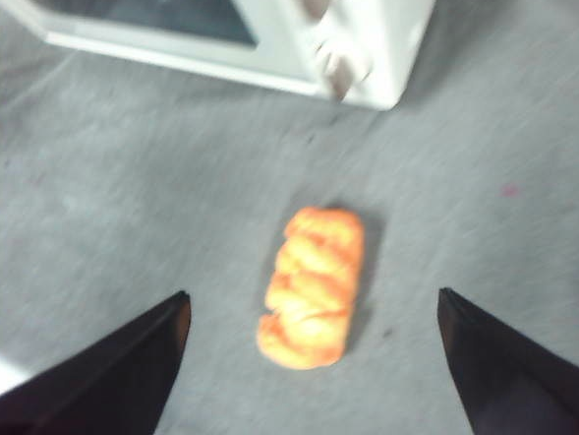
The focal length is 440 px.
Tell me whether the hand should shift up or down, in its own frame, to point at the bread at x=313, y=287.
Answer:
down
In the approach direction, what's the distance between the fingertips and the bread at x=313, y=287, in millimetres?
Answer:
140 mm
